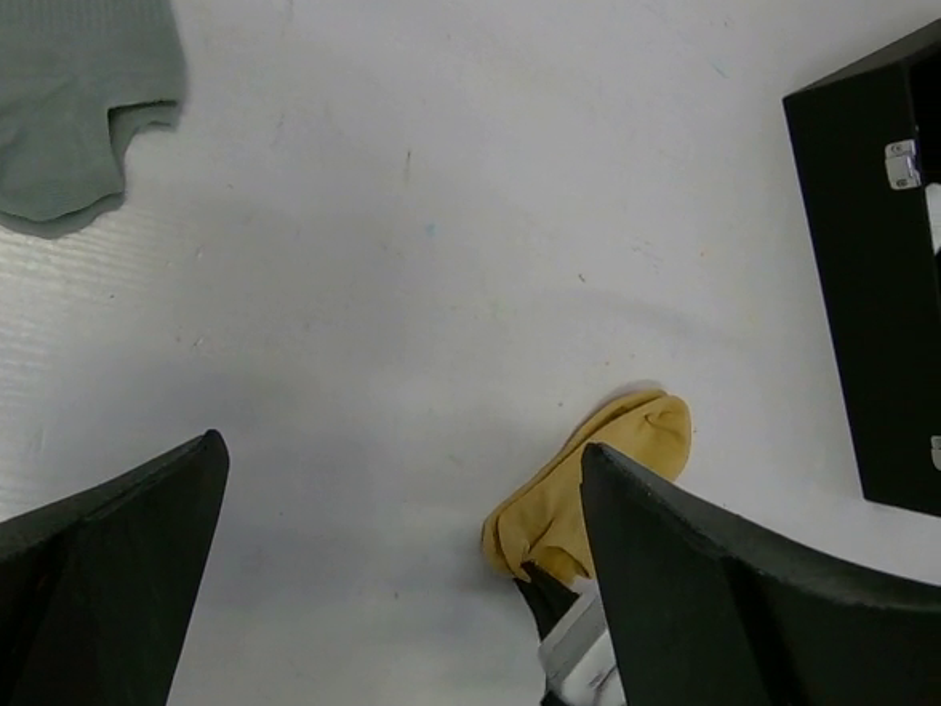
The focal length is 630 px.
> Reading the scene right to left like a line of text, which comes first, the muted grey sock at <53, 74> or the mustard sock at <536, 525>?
the mustard sock
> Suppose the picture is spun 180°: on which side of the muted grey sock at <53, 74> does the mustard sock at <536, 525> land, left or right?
left
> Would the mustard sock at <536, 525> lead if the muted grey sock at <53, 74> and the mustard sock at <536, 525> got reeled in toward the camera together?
no
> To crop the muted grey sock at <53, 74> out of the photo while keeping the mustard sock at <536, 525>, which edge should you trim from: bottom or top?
top
